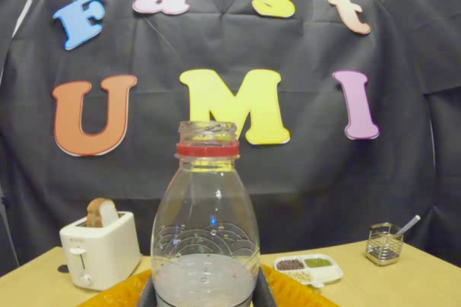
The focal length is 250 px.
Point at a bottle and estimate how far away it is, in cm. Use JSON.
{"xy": [203, 232], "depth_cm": 10.1}
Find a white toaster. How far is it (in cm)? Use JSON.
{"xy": [102, 251], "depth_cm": 45.5}
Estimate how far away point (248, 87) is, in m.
0.777
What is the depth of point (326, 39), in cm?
79.1
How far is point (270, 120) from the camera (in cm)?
77.1
